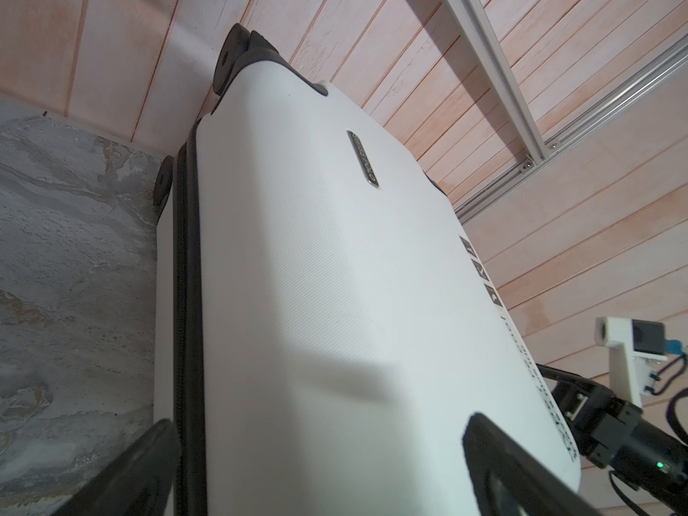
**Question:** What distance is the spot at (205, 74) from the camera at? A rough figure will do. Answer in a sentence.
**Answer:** Looking through the camera, the spot at (205, 74) is about 37cm away.

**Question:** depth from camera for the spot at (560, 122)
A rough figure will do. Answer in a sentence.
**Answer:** The depth of the spot at (560, 122) is 73cm.

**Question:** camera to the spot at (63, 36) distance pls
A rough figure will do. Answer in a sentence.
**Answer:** The estimated depth of the spot at (63, 36) from the camera is 29cm.

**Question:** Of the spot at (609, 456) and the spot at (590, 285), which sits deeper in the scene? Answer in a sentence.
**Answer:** Out of the spot at (609, 456) and the spot at (590, 285), the one further from the camera is the spot at (590, 285).

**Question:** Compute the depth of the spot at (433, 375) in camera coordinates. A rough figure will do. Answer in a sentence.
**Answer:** In camera coordinates, the spot at (433, 375) has a depth of 15cm.

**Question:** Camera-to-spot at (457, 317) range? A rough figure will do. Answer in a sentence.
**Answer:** The camera sees the spot at (457, 317) at a depth of 21cm.

